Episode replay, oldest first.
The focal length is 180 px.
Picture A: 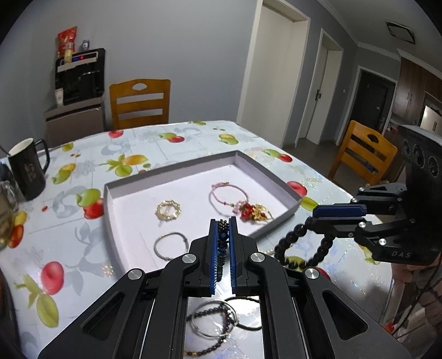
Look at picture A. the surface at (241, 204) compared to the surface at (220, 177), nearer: The surface at (241, 204)
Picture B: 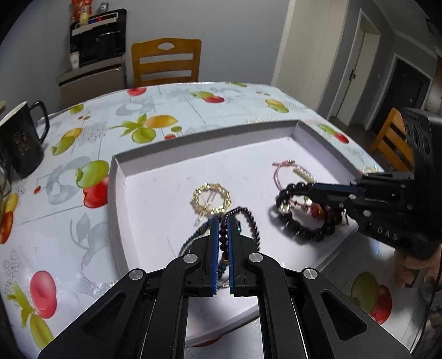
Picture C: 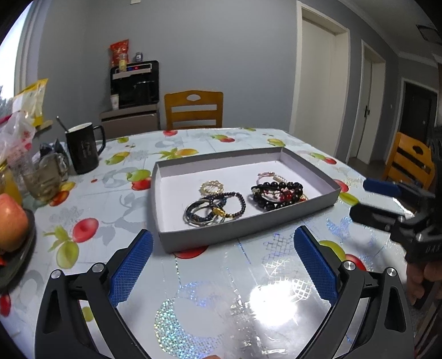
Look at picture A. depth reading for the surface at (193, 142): 19.8 inches
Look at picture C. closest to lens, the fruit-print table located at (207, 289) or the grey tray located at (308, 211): The fruit-print table
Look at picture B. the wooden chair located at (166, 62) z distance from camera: 32.7 inches
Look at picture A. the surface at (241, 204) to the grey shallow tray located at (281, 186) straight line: 3.4 inches
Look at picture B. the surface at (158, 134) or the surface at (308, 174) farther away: The surface at (158, 134)
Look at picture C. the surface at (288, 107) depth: 62.4 inches
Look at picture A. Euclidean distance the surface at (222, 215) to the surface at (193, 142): 11.3 inches
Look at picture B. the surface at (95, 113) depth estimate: 12.1 inches
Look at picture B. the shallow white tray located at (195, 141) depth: 8.3 inches
